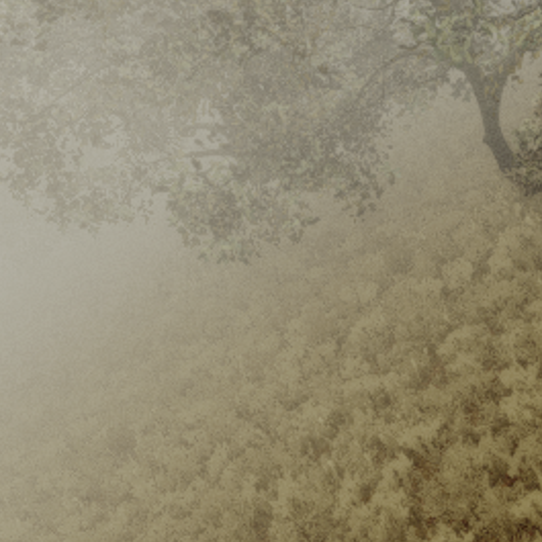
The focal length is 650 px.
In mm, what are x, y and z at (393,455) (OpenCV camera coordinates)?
(1678, 2385, 8712)

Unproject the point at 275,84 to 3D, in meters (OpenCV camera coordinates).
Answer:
(0.18, -4.29, 14.77)

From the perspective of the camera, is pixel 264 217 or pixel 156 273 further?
pixel 156 273

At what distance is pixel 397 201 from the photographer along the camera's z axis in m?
18.5

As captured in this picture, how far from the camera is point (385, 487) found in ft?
23.6

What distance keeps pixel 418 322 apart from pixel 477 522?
4176 mm

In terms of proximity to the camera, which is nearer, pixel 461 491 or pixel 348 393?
pixel 461 491

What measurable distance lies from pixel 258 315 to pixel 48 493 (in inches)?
212

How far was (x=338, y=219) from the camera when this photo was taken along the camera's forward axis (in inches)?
760

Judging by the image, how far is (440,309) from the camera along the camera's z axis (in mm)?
10694

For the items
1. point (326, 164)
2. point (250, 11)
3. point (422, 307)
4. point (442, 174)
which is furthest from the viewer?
point (442, 174)

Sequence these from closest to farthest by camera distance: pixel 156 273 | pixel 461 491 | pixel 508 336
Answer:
pixel 461 491, pixel 508 336, pixel 156 273

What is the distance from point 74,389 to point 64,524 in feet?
23.2

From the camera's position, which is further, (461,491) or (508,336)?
(508,336)

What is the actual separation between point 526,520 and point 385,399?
3480 millimetres

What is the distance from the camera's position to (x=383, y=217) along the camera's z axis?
56.9 feet

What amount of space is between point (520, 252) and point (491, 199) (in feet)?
13.1

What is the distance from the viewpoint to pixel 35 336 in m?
28.2

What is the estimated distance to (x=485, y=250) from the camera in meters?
11.5

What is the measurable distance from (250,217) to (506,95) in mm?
12098

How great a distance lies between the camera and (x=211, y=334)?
16.1 meters

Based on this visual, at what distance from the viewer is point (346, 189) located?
54.4 ft
